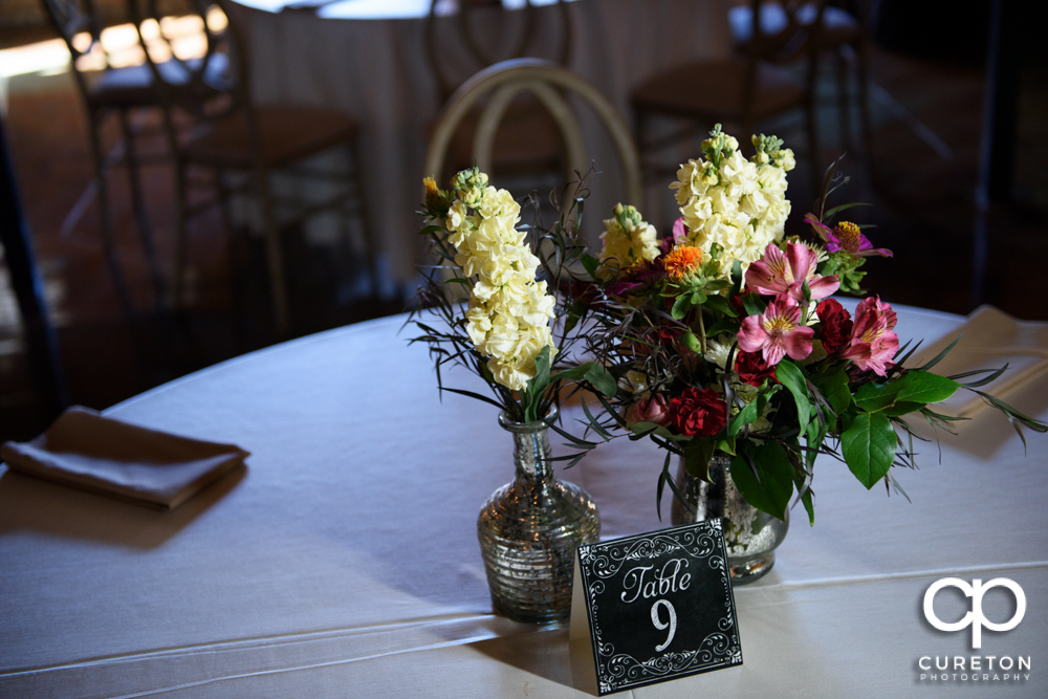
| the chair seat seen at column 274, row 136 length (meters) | 0.34 |
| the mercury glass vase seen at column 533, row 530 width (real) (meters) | 0.10 |
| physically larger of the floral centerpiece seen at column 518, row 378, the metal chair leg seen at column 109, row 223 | metal chair leg |
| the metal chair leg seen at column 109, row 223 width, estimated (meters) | 0.02 |
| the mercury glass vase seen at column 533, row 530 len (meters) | 0.16 |
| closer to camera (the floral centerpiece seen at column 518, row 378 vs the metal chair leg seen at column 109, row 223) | floral centerpiece |
